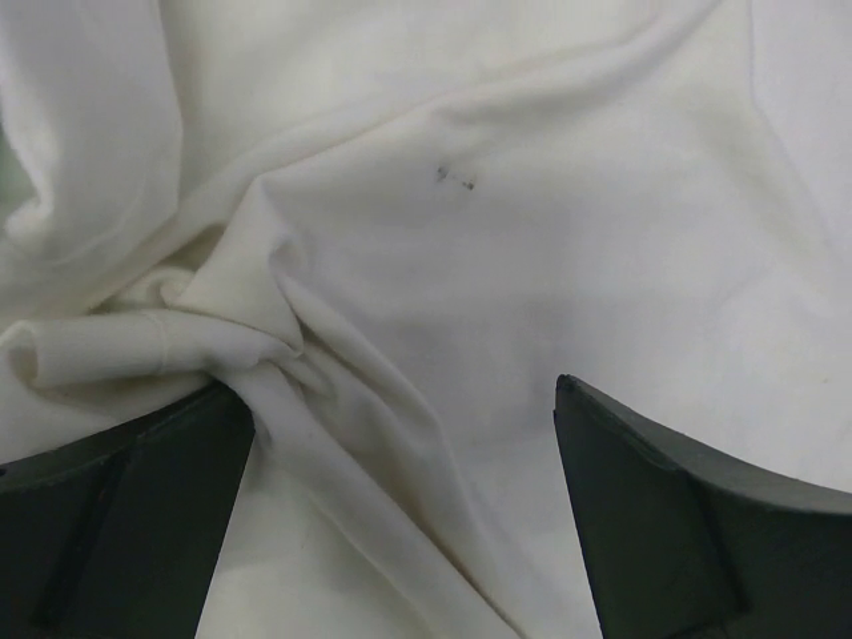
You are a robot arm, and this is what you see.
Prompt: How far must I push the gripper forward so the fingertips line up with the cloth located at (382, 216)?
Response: ~4.0 cm

